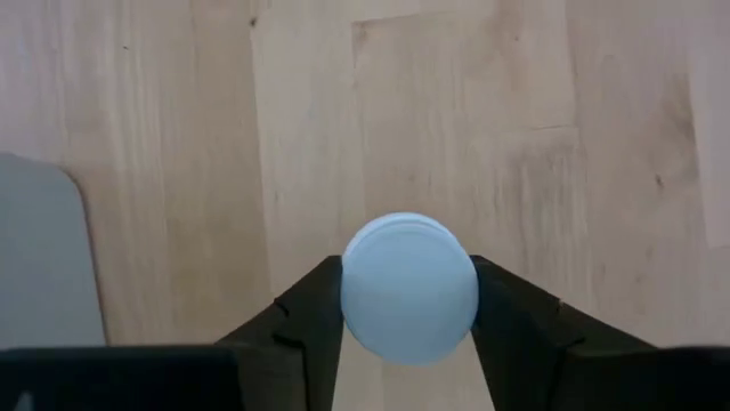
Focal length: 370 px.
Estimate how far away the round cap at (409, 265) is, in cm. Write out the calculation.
Physical size ≈ 3.8 cm
Opposite edges: (409, 212), (409, 364)
Size in the image = 364 - 212 = 152 px
Depth = focal length × physical size / size in the image = 370 × 3.8 / 152 = 9.2 cm
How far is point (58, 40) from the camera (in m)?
0.175
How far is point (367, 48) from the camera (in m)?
0.163
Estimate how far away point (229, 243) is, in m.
0.166
